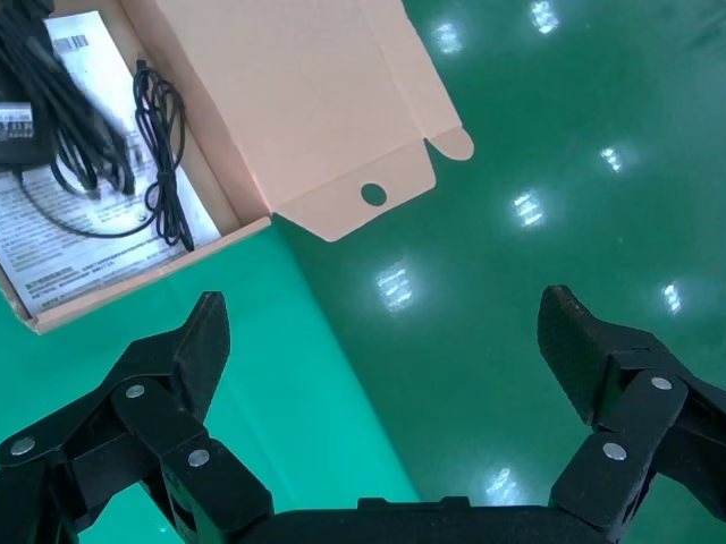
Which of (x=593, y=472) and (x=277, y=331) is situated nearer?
(x=593, y=472)

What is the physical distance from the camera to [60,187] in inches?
14.14

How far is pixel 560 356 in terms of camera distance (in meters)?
0.137

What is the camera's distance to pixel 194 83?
0.395m

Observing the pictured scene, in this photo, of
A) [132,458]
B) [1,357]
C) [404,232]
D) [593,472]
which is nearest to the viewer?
[593,472]

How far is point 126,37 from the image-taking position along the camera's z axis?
410mm

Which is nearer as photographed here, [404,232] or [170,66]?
[170,66]

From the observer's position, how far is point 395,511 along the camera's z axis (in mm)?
69

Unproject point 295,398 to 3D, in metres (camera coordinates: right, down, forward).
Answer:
(-0.059, 0.110, 0.428)

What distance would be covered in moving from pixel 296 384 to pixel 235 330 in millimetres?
73

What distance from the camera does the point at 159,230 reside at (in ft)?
1.281

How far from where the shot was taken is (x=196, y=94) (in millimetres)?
400

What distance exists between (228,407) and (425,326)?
0.741 ft

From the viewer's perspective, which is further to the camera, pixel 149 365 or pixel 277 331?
pixel 277 331

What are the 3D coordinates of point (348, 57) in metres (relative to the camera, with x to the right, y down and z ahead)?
(-0.014, -0.205, 0.472)

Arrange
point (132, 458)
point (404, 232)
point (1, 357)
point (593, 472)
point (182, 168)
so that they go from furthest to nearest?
point (404, 232) > point (182, 168) > point (1, 357) > point (132, 458) > point (593, 472)

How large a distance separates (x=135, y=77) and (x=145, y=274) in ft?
0.562

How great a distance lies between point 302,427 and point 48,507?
14.19 inches

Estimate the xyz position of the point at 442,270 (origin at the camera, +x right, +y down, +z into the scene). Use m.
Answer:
(0.090, -0.002, 0.561)

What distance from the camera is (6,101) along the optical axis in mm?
331

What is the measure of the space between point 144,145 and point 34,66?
0.292 feet

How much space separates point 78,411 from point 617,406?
0.104 m

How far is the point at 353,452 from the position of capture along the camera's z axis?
448 millimetres
